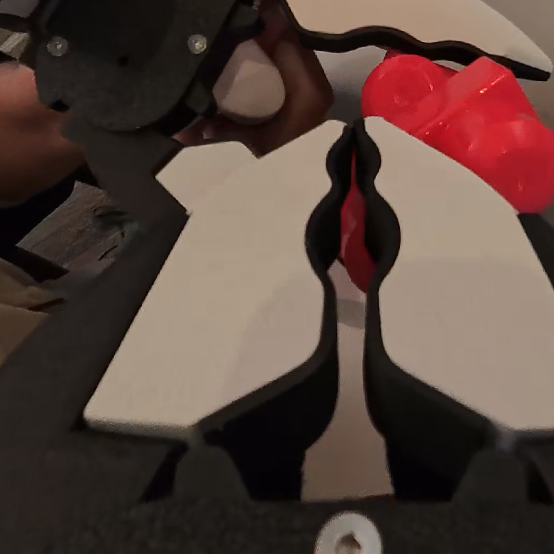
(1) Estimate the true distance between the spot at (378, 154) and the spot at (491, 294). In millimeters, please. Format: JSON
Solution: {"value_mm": 41}
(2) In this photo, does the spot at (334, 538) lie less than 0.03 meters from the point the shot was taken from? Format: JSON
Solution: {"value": false}
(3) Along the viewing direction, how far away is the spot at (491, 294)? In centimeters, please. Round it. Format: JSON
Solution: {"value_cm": 8}
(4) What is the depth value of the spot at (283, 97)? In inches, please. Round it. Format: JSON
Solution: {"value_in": 8}
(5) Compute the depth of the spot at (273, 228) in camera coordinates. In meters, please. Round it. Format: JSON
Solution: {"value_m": 0.09}
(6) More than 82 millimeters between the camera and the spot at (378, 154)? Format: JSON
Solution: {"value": true}
